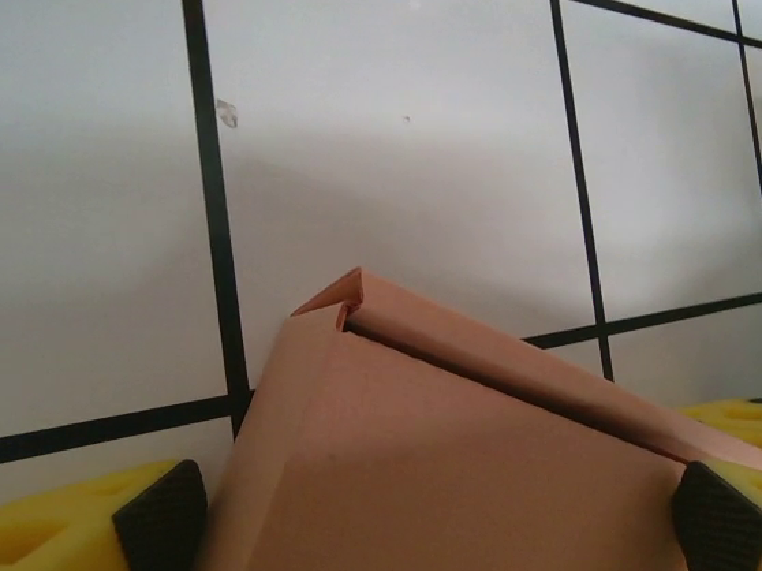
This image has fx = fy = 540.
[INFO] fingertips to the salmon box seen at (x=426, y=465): 2.1 cm
